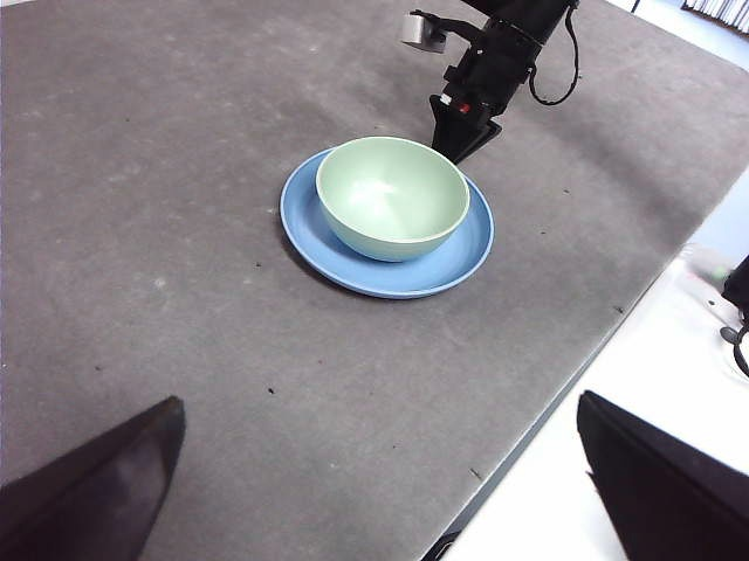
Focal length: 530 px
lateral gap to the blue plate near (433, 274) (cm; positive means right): +4.4
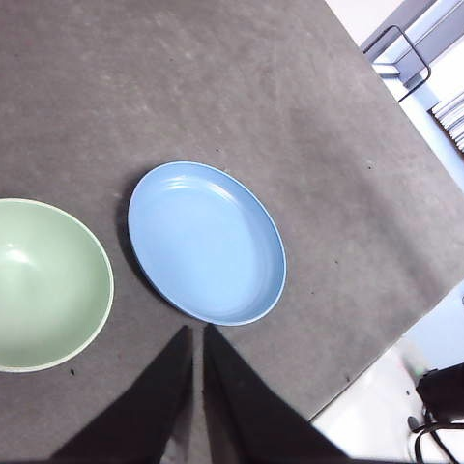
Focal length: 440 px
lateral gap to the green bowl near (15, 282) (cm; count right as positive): -15.6
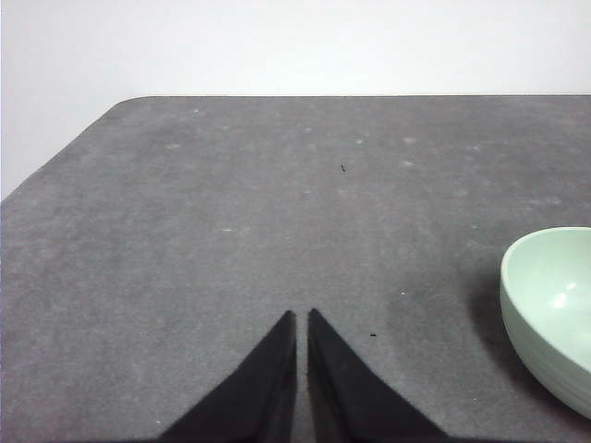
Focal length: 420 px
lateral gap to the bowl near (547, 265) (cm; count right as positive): +15.9
